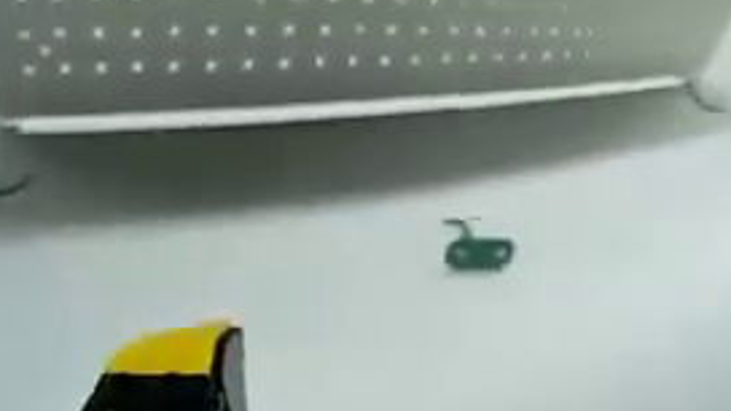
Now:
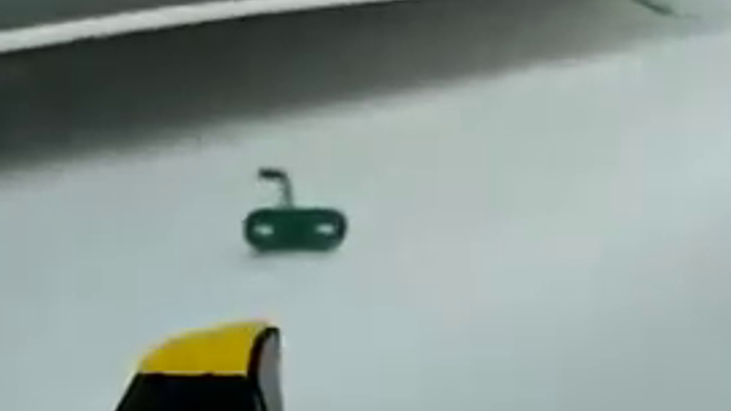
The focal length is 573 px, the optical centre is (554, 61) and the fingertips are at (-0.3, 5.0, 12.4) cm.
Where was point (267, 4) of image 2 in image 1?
[408, 103]
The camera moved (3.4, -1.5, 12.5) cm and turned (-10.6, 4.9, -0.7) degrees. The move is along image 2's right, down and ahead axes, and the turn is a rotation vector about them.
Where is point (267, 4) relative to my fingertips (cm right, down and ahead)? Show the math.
In image 1: (408, 103)
Lens distortion: too large to triangulate
Depth ~ 31.4 cm
Right of the camera ~ -17.3 cm
Down from the camera ~ -3.5 cm
From the fingertips = (right, down, depth) - fingertips = (-17.3, -3.5, 31.4) - (-0.3, 5.0, 12.4) = (-17.0, -8.5, 19.0) cm
Between the fingers? no
